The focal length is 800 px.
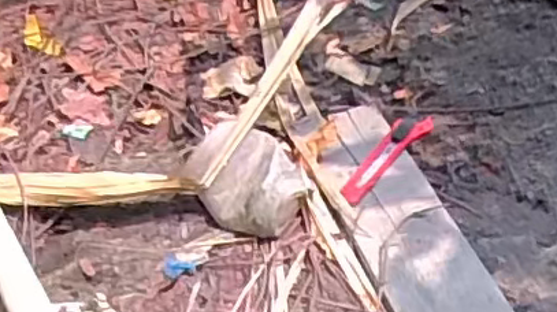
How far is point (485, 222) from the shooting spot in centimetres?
77.5

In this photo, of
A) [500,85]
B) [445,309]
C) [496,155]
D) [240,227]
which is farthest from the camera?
[500,85]

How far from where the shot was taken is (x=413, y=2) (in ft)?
3.594

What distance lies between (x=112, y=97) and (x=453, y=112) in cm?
39.6

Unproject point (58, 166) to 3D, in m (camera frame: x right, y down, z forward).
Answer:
(-0.240, 0.011, 0.855)

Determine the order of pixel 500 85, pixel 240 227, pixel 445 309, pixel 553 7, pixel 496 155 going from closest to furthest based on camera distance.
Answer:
pixel 445 309 < pixel 240 227 < pixel 496 155 < pixel 500 85 < pixel 553 7

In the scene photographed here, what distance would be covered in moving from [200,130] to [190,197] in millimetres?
92

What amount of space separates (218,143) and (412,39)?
376mm

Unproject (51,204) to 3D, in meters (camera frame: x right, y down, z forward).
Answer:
(-0.226, 0.048, 0.780)

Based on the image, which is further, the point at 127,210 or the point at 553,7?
the point at 553,7

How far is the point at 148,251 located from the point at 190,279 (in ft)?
0.201

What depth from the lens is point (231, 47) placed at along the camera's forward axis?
1.007m

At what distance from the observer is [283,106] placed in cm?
89.9

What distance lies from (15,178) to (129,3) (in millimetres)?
375

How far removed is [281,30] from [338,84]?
101mm

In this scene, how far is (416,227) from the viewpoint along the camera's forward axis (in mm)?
745

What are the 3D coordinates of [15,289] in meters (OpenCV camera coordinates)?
(-0.237, 0.121, 0.707)

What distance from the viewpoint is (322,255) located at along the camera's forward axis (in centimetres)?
74.2

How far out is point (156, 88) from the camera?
0.936m

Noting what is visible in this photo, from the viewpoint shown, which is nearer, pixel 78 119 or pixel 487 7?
pixel 78 119

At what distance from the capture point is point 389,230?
74.2cm

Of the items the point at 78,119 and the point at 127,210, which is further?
the point at 78,119

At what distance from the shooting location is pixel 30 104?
0.918m
